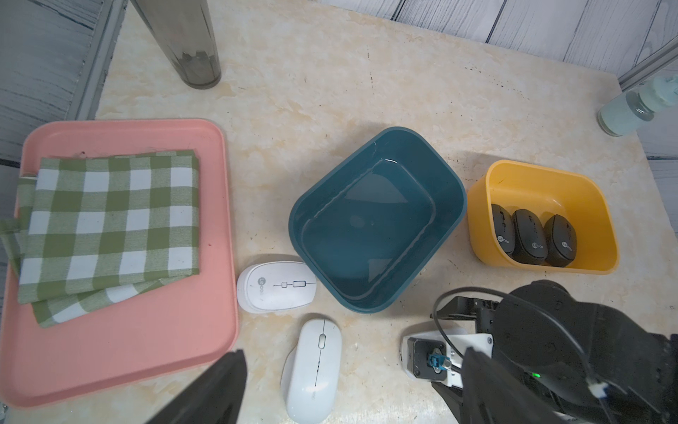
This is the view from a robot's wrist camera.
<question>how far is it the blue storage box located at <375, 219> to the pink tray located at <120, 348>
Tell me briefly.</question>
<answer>About 34.2 centimetres apart.</answer>
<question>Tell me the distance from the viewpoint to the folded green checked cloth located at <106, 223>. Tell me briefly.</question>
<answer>It's about 27.2 centimetres away.</answer>
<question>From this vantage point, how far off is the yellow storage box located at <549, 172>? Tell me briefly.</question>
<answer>40.2 centimetres or so.</answer>
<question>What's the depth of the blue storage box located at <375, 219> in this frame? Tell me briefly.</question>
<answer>36.9 centimetres.</answer>
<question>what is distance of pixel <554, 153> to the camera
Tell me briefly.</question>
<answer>The depth is 50.1 centimetres.</answer>
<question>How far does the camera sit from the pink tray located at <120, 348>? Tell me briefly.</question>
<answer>Roughly 26.1 centimetres from the viewpoint.</answer>
